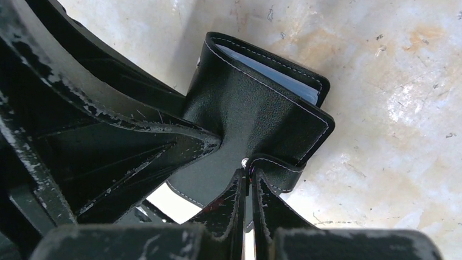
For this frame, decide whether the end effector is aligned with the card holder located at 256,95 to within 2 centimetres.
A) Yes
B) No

B

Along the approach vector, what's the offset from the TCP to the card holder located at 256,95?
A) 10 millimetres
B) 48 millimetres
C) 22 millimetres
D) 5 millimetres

C

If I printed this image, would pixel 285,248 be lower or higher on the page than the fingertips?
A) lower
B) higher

A

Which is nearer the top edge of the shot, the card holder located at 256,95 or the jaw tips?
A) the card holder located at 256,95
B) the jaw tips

A

